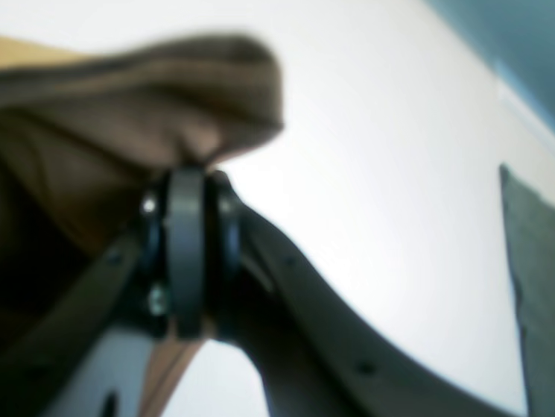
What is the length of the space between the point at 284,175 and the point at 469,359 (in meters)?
0.24

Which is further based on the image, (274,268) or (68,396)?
(274,268)

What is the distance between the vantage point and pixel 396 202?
1.361 ft

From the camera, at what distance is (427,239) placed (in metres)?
0.43

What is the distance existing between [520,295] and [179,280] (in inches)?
19.68

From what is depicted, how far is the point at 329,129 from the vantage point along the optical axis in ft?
1.27

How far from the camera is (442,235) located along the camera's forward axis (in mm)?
444

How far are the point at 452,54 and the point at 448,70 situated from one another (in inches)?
1.49

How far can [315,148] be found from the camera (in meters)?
0.37

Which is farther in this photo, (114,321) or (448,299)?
(448,299)

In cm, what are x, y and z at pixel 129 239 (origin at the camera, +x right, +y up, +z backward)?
(-3.4, -0.7, -8.8)

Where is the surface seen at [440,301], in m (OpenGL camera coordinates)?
(0.147, -0.086, -0.409)

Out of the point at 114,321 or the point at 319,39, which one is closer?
the point at 114,321

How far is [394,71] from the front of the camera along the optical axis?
49.3 cm

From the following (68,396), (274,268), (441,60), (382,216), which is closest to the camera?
(68,396)

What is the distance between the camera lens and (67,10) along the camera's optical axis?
0.813 ft

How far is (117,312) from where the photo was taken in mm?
67

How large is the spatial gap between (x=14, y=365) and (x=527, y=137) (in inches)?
29.43

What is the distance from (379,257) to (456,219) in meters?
0.14

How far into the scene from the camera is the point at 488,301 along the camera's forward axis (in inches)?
17.91

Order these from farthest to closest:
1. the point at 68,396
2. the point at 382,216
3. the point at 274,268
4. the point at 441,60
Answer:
1. the point at 441,60
2. the point at 382,216
3. the point at 274,268
4. the point at 68,396

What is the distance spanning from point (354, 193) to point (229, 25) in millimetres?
179

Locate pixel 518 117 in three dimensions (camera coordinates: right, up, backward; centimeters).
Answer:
(34.9, 13.3, -68.6)
